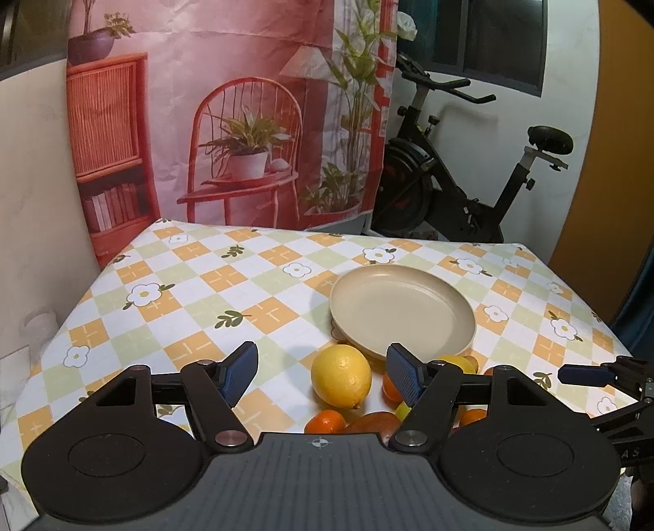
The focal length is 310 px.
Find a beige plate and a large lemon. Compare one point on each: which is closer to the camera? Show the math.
Beige plate: pixel (380, 305), depth: about 41.2 cm
Large lemon: pixel (341, 375), depth: about 26.0 cm
Compare the depths: 26.0 < 41.2
Closer to the camera: large lemon
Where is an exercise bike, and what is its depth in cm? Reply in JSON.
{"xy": [407, 199], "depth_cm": 145.3}
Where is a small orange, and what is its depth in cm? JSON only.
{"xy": [328, 421], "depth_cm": 23.3}
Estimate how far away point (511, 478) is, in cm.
4.1
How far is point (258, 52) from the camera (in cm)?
72.3
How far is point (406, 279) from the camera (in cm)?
45.6
